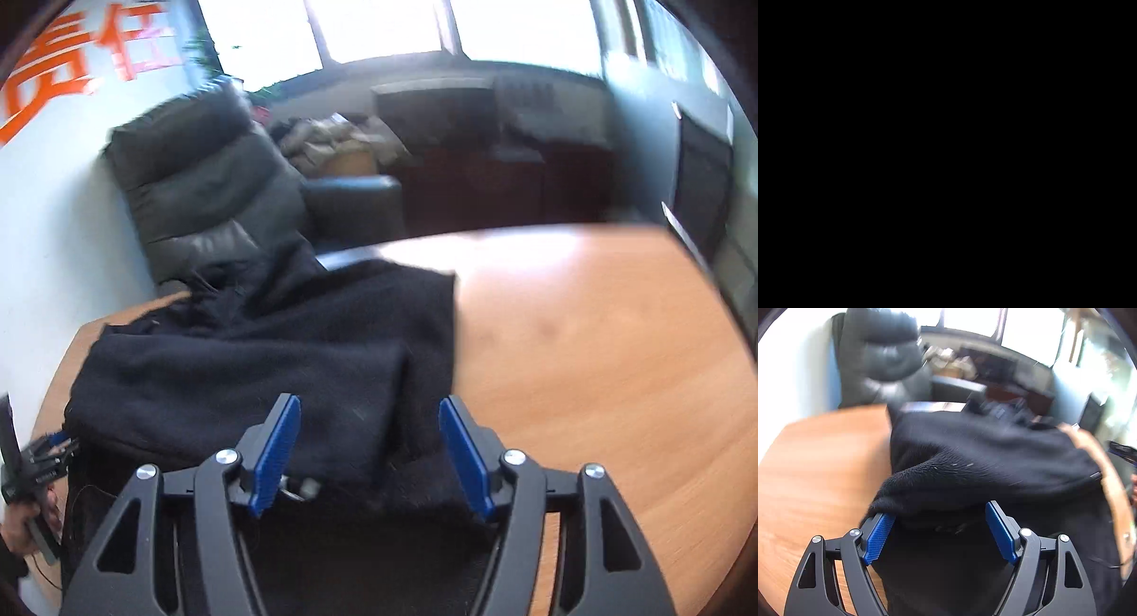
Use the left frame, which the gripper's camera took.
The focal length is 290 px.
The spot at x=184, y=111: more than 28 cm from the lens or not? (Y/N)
Y
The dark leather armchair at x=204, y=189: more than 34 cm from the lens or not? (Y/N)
Y
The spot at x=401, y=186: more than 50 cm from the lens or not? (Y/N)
Y
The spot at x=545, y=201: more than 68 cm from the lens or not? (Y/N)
Y
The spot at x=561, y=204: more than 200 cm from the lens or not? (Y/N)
N
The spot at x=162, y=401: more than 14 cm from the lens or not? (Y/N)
Y
